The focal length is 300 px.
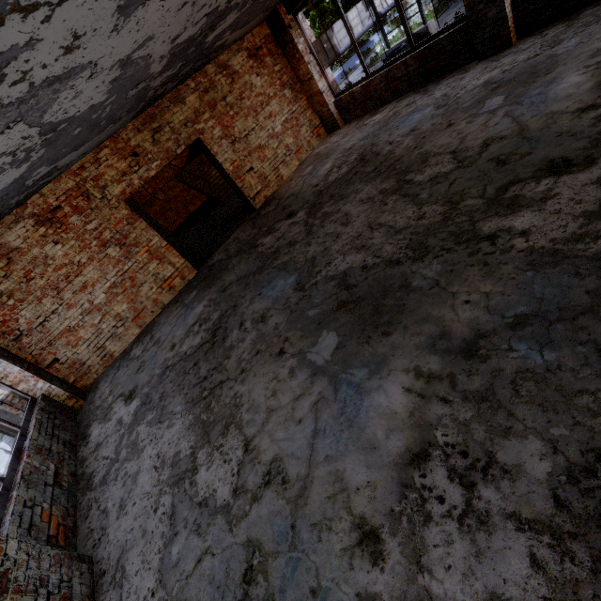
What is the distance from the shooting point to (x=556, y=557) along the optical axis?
4.28 ft

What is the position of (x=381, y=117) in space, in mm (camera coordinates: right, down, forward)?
(1972, -4435, 7297)

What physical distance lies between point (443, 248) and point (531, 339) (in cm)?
130

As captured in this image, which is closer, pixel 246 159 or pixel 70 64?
pixel 70 64

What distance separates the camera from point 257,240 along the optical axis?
21.4 ft

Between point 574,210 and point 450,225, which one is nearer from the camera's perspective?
point 574,210

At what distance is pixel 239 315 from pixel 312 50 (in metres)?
7.85

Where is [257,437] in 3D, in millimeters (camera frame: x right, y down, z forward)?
(-393, 1257, 2764)

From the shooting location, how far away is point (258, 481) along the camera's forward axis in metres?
2.44

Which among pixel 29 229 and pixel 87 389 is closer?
pixel 29 229

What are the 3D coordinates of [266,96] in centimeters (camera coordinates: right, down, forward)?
(-93, -555, 817)

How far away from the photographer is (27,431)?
180 inches

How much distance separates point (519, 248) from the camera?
2477 mm

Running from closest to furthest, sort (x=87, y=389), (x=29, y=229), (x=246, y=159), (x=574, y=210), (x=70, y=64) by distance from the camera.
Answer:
(x=574, y=210), (x=70, y=64), (x=29, y=229), (x=87, y=389), (x=246, y=159)

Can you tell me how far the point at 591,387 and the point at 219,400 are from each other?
3199 mm

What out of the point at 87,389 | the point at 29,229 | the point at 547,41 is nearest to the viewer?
the point at 547,41

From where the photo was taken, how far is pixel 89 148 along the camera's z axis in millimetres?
5832

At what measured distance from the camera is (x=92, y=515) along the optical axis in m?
3.43

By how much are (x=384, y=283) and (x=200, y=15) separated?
4546 millimetres

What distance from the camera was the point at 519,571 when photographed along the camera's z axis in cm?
134

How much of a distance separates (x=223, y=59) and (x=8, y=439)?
51.2 feet

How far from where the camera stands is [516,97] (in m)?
4.16

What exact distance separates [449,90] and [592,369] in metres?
6.26
